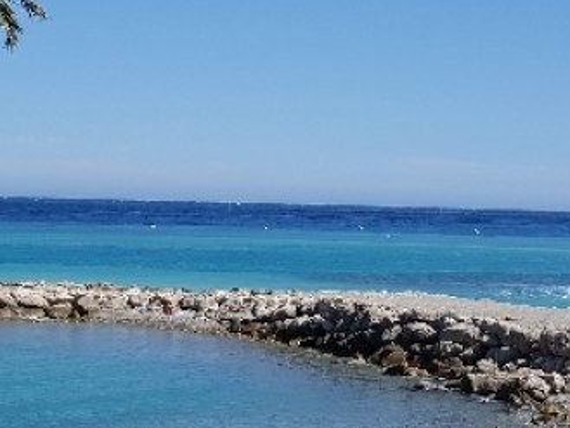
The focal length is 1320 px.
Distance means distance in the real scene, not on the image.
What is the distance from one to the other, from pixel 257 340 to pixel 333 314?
3.12m

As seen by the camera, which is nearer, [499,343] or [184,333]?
[499,343]

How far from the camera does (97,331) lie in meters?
49.2

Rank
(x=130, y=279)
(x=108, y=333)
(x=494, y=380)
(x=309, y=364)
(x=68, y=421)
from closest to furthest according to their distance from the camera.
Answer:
(x=68, y=421), (x=494, y=380), (x=309, y=364), (x=108, y=333), (x=130, y=279)

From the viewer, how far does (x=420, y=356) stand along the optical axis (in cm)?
3984

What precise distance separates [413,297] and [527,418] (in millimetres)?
19588

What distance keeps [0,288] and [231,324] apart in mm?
11547

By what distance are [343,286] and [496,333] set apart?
32.9 m

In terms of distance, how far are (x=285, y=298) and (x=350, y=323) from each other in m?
7.41

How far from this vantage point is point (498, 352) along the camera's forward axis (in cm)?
3783

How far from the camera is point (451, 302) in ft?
157

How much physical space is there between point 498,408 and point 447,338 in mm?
7514

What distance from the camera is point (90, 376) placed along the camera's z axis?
36.7 metres

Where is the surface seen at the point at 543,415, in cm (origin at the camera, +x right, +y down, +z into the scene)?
(591, 460, 3037)

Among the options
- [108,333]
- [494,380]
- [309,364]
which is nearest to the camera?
[494,380]

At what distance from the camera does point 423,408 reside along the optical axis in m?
32.2

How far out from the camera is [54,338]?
46526 mm

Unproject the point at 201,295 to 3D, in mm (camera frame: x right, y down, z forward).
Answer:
(-3441, 3372, 54899)

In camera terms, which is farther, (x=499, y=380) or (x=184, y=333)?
(x=184, y=333)

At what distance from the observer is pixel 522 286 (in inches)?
2925

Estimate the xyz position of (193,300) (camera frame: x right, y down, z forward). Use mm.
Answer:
(-3740, 3530, 54028)

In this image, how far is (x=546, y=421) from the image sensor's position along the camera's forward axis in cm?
2975

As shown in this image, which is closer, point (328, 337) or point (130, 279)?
point (328, 337)
